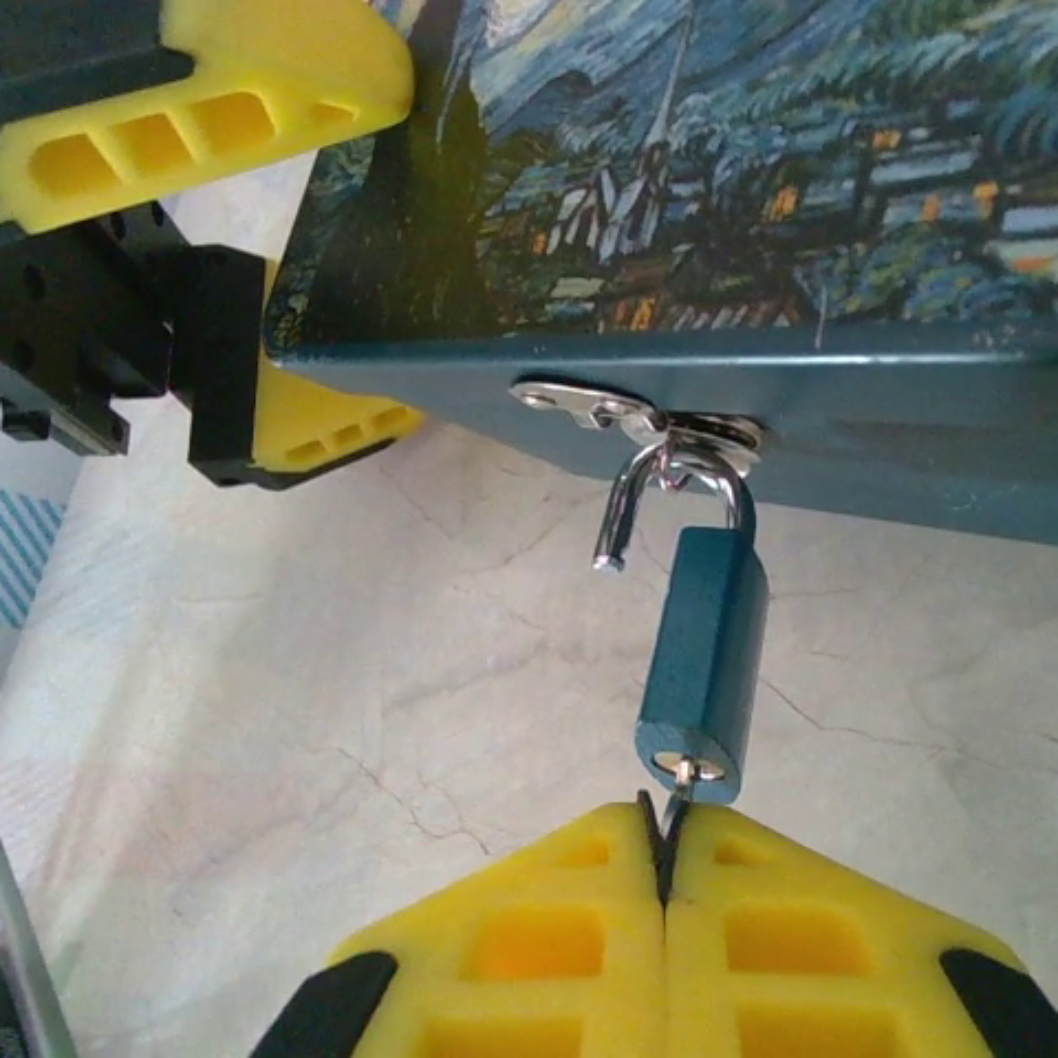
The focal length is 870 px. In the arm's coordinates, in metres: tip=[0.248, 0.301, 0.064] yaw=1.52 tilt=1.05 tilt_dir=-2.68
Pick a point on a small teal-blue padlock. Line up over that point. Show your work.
Small teal-blue padlock: at (697, 704)
Going straight down, the gripper lands at: (895, 869)
Error right in the image ~ 0.008 m (measured in the arm's xy plane; from this camera angle, the point appears left of the landing spot)
Error up in the image ~ 0.014 m
Image right, in the arm's axes = (cos(yaw), sin(yaw)) = (cos(1.52), sin(1.52)) = (0.051, 0.999)
Image up, in the arm's axes = (-sin(yaw), cos(yaw)) = (-0.999, 0.051)
Move = error right * image right + error up * image up = 0.008 * (0.051, 0.999) + 0.014 * (-0.999, 0.051) = (-0.014, 0.009) m
Target = tip + move = (0.248, 0.301) + (-0.014, 0.009) = (0.234, 0.310) m
Length of the move = sqrt((-0.014)**2 + 0.009**2) = 0.017 m
Lined up to begin with (within 0.02 m)? 0.017 < 0.02, so yes
